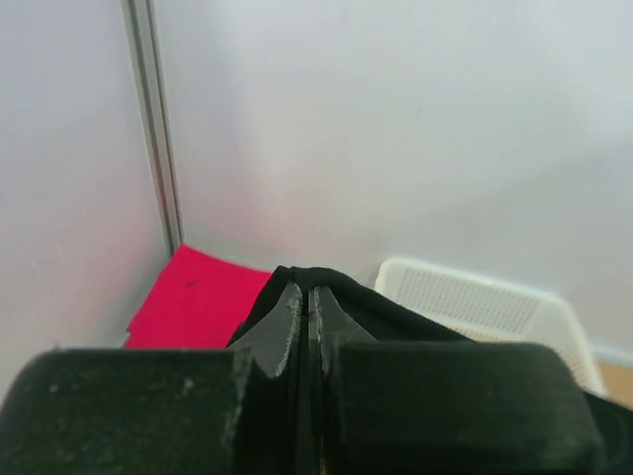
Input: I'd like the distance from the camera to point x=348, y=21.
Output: Around 18.8in.
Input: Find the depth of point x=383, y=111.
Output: The camera is 21.2in from point x=383, y=111.
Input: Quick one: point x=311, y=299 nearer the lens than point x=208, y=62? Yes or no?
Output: yes
